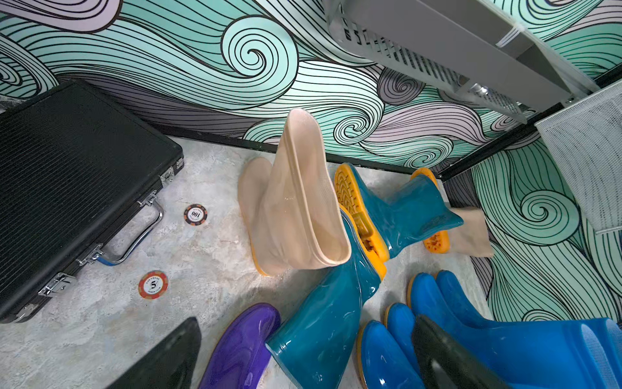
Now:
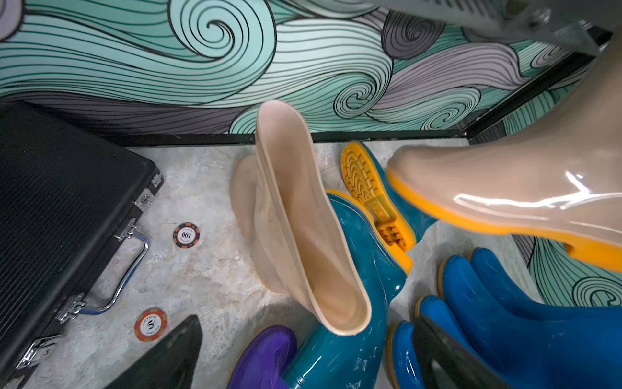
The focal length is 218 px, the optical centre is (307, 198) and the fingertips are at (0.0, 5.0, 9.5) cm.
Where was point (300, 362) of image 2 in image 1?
[284, 331]
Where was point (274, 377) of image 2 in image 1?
[258, 345]
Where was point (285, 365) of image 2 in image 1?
[269, 335]
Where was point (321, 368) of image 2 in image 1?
[301, 341]
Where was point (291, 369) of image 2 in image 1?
[275, 336]
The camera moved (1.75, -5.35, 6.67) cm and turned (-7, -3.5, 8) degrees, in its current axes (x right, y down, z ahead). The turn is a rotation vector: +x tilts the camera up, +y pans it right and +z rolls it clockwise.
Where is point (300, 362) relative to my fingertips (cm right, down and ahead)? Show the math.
Same point in image 1: (284, 331)
Lens distortion: small
With the camera's turn undone = (284, 331) rotated by (7, 3.5, -8) degrees = (314, 298)
Parallax in y = 298 − 362 = -64 px
Pixels from centre = 298 − 198 = 100 px
Depth = (focal length × move down − pixels from centre × move ahead) / parallax = (218 × (-5.35) − 100 × 6.67) / (-64) = (-1166.3 − 667) / (-64) = -1833.3 / (-64) = 28.6 cm
Right of the camera ≈ -0.9 cm
Down from the camera ≈ 20.1 cm
Offset = (right, down, depth) − fingertips = (-0.9, 20.1, 28.6) − (0.0, 5.0, 9.5) = (-0.9, 15.1, 19.1) cm
Would closing now pinch that exact spot? no
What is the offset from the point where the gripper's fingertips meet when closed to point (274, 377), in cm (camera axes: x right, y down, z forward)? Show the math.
Same point in image 1: (258, 345)
Lens distortion: small
With the camera's turn undone = (258, 345) rotated by (7, 3.5, -8) degrees = (292, 312)
Parallax in y = 312 − 377 = -65 px
Pixels from centre = 312 − 198 = 114 px
Depth = (focal length × move down − pixels from centre × move ahead) / parallax = (218 × (-5.35) − 114 × 6.67) / (-65) = (-1166.3 − 760.38) / (-65) = -1926.68 / (-65) = 29.6 cm
Right of the camera ≈ -4.4 cm
Down from the camera ≈ 22.7 cm
Offset = (right, down, depth) − fingertips = (-4.4, 22.7, 29.6) − (0.0, 5.0, 9.5) = (-4.4, 17.7, 20.1) cm
Would closing now pinch that exact spot? no
